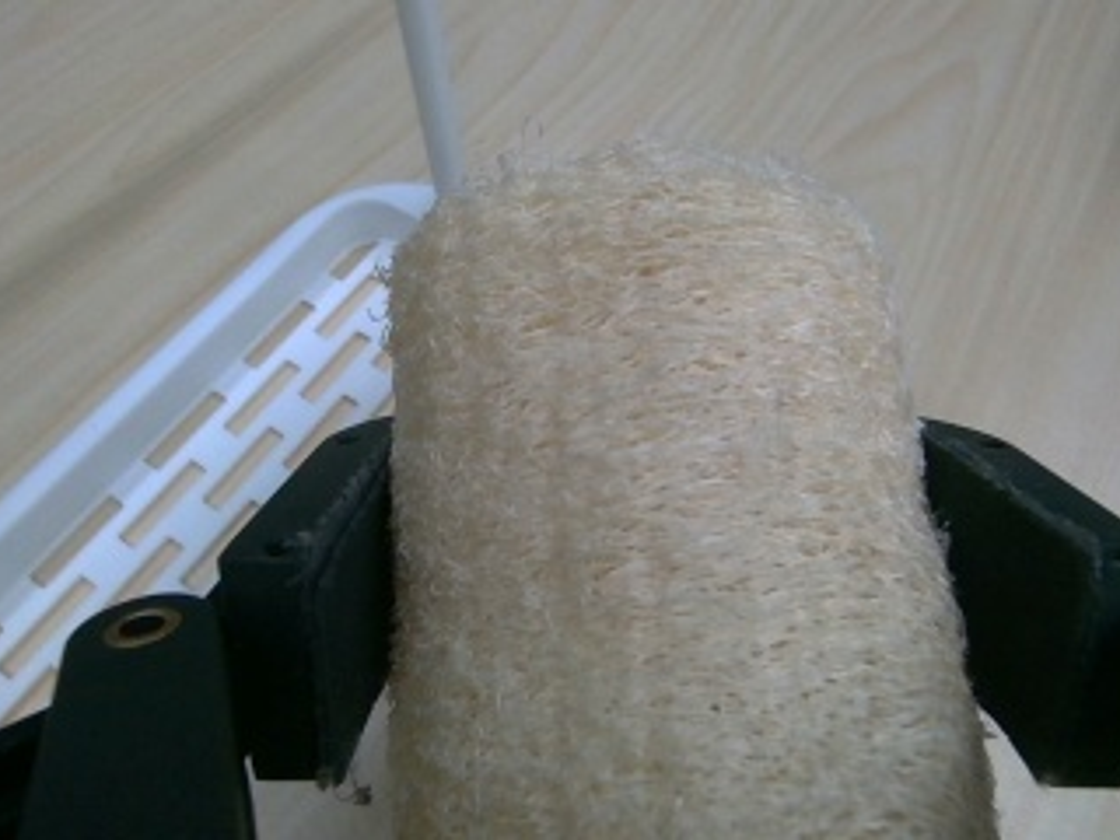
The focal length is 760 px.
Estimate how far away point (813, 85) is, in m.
0.241
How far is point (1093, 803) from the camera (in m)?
0.144
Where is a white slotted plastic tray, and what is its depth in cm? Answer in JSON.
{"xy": [110, 530], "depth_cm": 16.5}
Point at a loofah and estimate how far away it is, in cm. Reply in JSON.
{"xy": [677, 673], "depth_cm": 5.1}
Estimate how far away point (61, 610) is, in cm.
15.6
